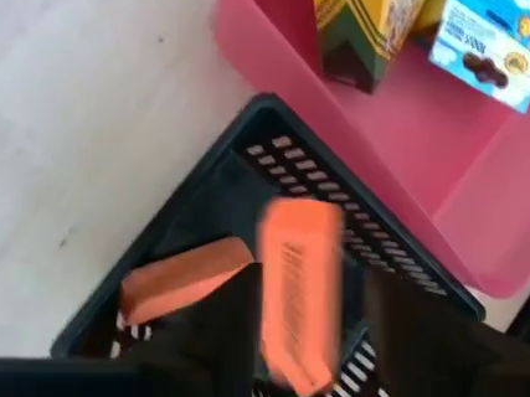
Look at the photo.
Swiping the orange rectangular eraser printed TICONDEROGA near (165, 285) toward the gripper: right or left, from the camera's view?
Answer:
right
Swinging the camera to the left, is the orange rectangular eraser printed TICONDEROGA lost from view later or earlier than the middle of the current shot?
Answer:
later
The yellow-green crayon box near (366, 13) lands on which side, right or left, if the image is flipped side-to-side?
Answer:
left
